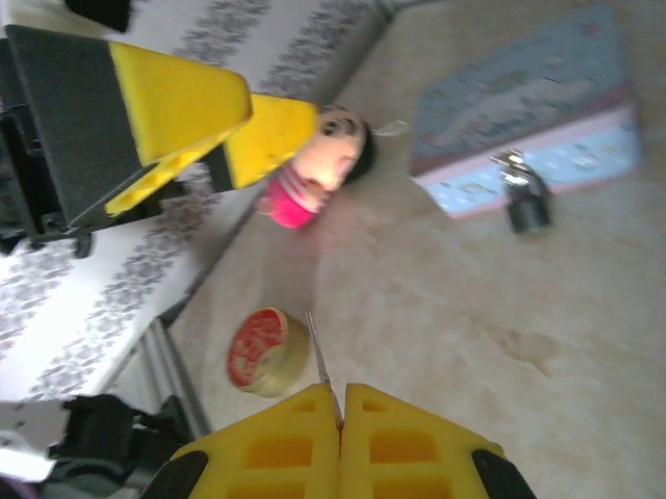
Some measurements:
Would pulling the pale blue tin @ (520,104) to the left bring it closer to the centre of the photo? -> yes
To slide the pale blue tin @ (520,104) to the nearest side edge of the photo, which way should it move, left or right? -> right
